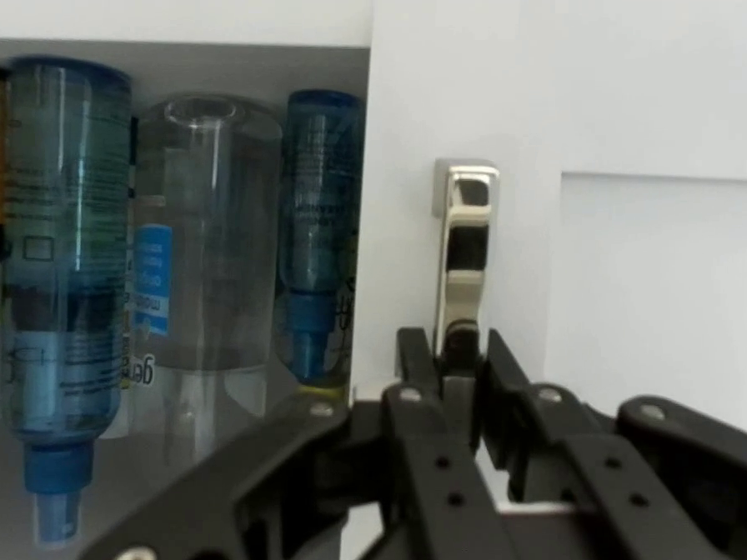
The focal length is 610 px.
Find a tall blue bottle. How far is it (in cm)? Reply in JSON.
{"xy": [65, 184], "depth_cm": 24.1}
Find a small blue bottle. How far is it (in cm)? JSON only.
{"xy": [321, 191], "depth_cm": 26.2}
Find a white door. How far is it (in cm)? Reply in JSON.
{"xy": [704, 333], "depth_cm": 18.0}
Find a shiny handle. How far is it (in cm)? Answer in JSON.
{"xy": [466, 238], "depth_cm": 15.5}
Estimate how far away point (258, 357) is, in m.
0.30
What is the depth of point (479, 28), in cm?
17.9
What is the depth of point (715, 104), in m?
0.17
